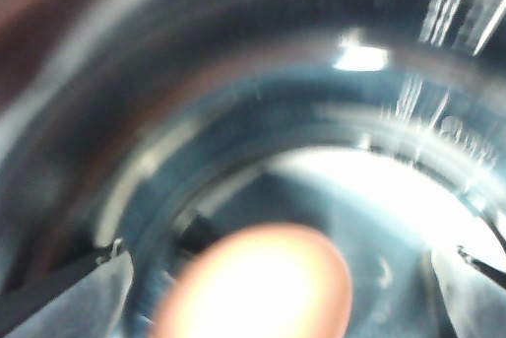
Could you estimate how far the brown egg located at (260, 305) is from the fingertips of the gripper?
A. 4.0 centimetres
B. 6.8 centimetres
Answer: A
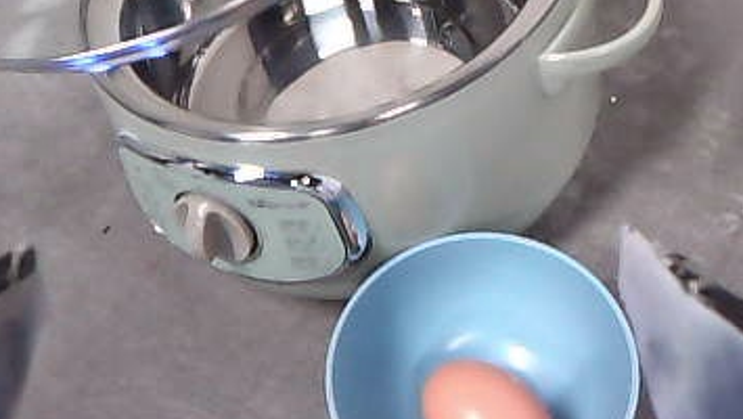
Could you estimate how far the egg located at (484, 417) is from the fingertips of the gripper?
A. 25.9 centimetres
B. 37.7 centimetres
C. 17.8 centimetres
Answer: A
